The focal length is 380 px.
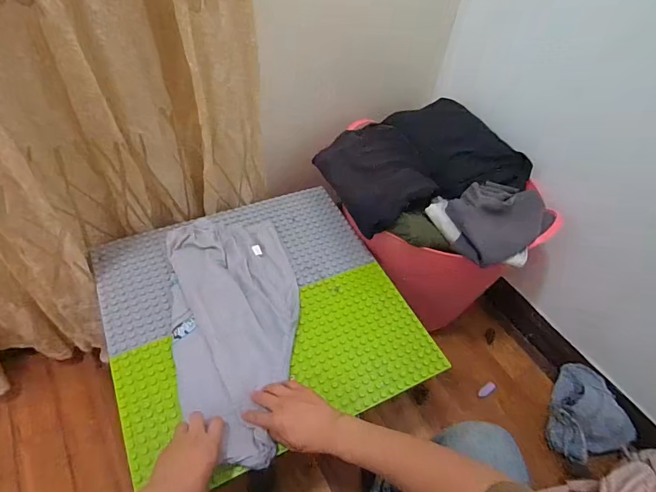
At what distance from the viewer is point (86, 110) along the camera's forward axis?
571mm

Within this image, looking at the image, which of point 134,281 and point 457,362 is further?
point 457,362

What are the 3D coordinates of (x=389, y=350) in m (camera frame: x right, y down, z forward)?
(0.106, 0.182, 0.643)

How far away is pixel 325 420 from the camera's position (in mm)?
475

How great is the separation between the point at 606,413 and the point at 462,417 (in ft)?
0.998

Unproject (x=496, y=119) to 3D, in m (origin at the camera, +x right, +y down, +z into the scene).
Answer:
(0.414, -0.305, 0.957)

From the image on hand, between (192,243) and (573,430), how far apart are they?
2.920ft

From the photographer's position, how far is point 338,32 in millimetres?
1157

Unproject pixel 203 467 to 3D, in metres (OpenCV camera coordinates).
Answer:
(-0.148, 0.266, 0.438)

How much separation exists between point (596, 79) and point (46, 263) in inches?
39.71

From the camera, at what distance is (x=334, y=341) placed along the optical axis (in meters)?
0.646

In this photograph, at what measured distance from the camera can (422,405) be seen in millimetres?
876

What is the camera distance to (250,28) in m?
0.620

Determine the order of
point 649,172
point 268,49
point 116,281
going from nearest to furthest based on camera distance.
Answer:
point 649,172, point 116,281, point 268,49

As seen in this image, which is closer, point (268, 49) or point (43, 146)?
point (43, 146)

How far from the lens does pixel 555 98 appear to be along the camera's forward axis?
0.797m

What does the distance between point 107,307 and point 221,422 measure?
30.7 cm

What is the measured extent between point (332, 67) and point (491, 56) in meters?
0.482

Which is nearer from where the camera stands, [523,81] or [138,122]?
[138,122]

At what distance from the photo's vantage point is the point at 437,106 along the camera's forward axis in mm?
938

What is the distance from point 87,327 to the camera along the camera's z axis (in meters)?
0.778

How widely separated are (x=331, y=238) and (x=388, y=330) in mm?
237

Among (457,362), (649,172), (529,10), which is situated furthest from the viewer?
(457,362)
